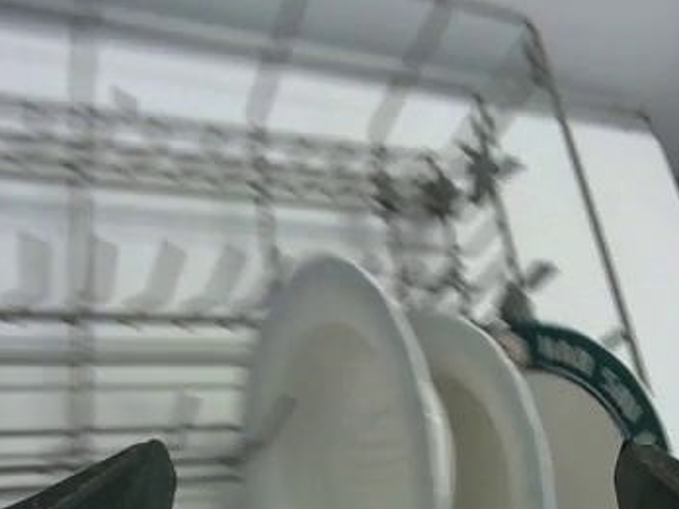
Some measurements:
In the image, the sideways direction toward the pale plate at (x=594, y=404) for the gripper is right.
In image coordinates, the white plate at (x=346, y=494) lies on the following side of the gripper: left.
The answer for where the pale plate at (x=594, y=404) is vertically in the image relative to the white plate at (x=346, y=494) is up.
